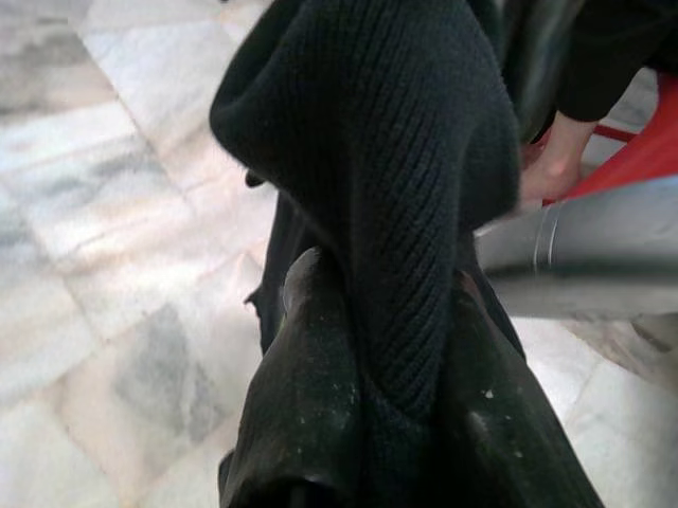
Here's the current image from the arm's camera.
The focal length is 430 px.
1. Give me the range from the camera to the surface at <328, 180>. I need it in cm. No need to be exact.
7 centimetres.
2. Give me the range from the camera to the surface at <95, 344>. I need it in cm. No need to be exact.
77 centimetres.
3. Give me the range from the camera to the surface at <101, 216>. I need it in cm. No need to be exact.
86 centimetres.
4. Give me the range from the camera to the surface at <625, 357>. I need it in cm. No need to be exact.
93 centimetres.
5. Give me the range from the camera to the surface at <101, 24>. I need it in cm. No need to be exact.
106 centimetres.
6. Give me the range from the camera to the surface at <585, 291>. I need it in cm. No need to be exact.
31 centimetres.
